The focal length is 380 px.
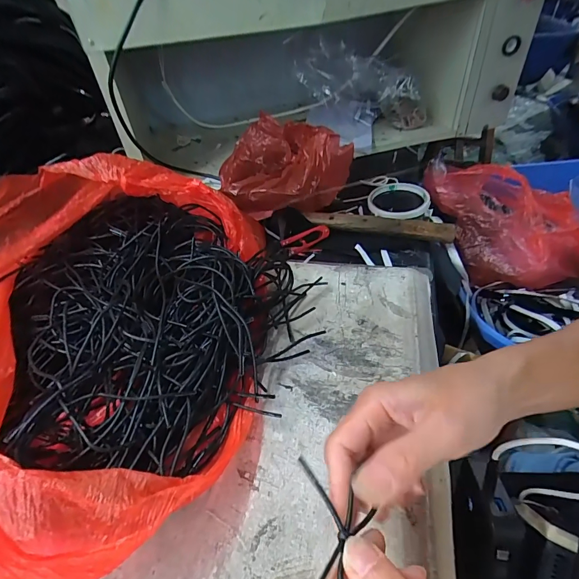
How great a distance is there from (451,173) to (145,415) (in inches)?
24.69

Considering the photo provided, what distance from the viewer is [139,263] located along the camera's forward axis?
384 mm

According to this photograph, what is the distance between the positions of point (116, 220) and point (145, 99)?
1.288 ft

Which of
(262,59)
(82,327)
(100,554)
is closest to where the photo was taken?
(100,554)

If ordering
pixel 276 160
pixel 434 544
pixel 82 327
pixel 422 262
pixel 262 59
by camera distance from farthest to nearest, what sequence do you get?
pixel 262 59 → pixel 276 160 → pixel 422 262 → pixel 82 327 → pixel 434 544

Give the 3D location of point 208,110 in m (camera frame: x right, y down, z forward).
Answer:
(-0.214, -0.473, 0.994)

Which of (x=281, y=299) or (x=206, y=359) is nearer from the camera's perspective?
(x=206, y=359)

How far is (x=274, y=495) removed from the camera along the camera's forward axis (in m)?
0.262

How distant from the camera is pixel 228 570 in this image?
23.4cm

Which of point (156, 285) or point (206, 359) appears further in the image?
point (156, 285)

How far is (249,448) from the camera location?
0.288m

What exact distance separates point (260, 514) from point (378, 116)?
0.656 metres

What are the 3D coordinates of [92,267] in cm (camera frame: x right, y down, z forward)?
(-20.5, -2.3, 39.2)

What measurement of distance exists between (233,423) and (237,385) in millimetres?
34

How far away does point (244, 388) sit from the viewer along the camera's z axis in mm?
318

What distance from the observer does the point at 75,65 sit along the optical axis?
651mm

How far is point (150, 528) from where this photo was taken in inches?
8.42

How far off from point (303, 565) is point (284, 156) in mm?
531

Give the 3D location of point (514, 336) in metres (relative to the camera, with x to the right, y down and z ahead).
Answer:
(0.328, 0.069, 0.551)

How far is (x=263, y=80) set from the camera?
804 mm

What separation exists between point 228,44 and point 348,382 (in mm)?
682

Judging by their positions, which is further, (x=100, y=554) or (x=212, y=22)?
(x=212, y=22)

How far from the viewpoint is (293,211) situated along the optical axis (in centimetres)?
49.6
